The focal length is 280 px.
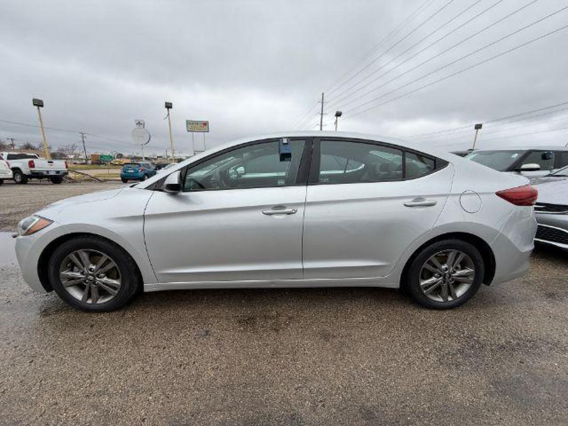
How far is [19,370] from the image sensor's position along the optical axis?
193 centimetres

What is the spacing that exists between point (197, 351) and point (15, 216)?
6940 millimetres

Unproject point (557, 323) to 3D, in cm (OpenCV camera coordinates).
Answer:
(239, 96, 248)

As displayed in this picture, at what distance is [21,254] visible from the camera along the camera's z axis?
7.95 ft

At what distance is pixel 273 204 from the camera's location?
232 centimetres

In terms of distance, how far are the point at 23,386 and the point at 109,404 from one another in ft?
2.05

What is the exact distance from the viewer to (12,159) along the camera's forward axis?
52.3 ft

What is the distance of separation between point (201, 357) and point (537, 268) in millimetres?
4126

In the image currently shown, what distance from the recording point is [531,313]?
2623mm

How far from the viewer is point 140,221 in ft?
7.71

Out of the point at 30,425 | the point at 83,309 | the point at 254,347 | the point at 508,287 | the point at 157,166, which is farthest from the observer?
the point at 157,166

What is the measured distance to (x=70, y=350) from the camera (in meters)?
2.13

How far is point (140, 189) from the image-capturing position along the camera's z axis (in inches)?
97.9

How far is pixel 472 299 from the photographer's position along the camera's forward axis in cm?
286

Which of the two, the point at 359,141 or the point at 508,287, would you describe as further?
the point at 508,287

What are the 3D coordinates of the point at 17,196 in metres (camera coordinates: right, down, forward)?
(-9.20, -0.56, 9.79)

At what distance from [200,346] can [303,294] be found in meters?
1.15

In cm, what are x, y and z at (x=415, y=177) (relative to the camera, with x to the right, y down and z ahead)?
(114, -31, 247)

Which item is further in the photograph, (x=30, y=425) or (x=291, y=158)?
(x=291, y=158)

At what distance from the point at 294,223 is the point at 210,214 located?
693mm

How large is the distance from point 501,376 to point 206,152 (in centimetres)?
278

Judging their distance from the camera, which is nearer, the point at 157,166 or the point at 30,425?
the point at 30,425

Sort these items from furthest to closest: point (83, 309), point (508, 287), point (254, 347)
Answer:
point (508, 287) > point (83, 309) > point (254, 347)
